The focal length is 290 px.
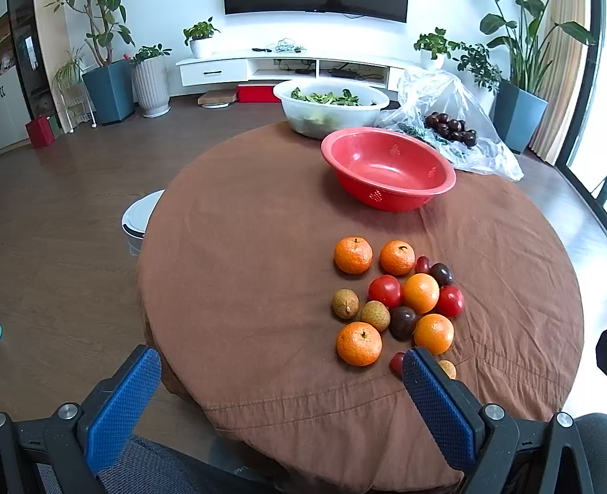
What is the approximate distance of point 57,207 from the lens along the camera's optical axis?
3.896 ft

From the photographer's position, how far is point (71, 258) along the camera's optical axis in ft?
3.08

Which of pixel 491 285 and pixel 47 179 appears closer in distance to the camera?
pixel 491 285

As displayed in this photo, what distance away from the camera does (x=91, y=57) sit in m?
1.61

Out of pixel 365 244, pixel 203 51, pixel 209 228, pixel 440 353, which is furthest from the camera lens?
pixel 203 51

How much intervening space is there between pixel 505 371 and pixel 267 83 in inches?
89.20

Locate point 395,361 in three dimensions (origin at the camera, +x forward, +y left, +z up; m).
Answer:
(0.233, -0.082, -0.098)

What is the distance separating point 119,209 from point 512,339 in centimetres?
142.9

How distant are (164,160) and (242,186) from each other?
50.95 inches

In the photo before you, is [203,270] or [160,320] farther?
[203,270]

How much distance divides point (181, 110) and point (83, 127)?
43.45 inches

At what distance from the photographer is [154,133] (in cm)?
173.9

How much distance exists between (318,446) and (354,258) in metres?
0.18

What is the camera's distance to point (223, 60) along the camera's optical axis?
5.695ft

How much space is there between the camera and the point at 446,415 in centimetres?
7.1

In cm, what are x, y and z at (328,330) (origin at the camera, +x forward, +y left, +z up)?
(26.4, -2.4, -7.6)

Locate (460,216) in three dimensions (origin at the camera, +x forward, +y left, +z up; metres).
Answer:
(0.401, -0.239, 0.049)

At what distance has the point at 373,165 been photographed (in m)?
0.47

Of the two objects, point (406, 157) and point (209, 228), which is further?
point (406, 157)

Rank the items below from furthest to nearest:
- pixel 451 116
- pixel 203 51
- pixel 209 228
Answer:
pixel 203 51 > pixel 451 116 > pixel 209 228

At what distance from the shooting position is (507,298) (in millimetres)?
294

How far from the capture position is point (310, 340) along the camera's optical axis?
0.836 ft

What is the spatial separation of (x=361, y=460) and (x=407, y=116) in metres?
0.53
